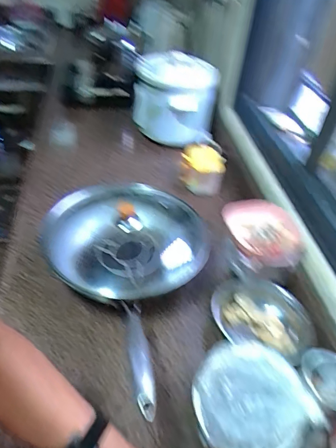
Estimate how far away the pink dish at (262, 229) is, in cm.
72.0
